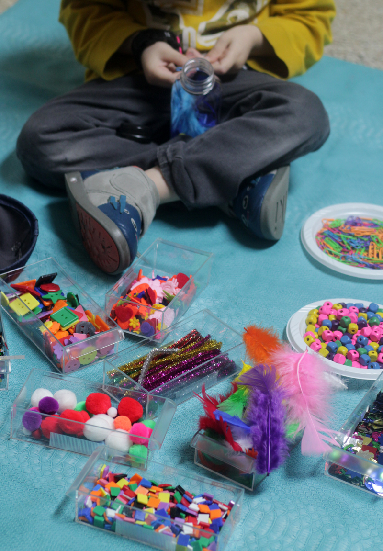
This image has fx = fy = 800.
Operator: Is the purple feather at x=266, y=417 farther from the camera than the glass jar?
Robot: No.
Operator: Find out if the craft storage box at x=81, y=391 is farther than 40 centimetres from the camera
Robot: Yes.
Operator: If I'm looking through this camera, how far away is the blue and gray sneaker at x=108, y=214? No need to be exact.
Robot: Approximately 100 centimetres.
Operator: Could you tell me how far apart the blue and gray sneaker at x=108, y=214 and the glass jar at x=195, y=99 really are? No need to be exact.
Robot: Approximately 23 centimetres.
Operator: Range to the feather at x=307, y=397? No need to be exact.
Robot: Approximately 83 centimetres.
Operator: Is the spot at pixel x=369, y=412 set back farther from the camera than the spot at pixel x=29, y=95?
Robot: No.
